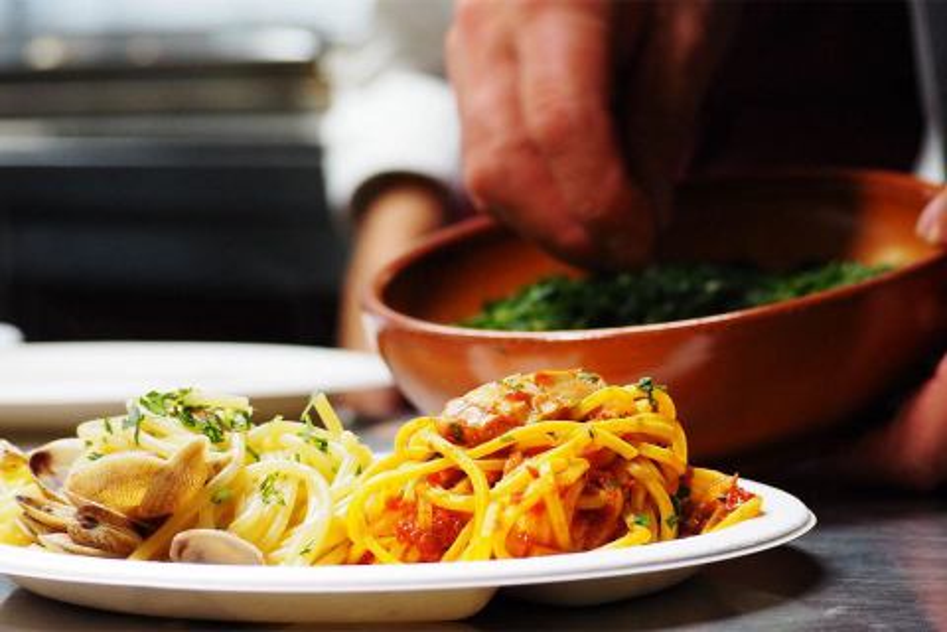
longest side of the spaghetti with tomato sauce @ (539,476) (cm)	9.6
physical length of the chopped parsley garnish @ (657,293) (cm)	13.8
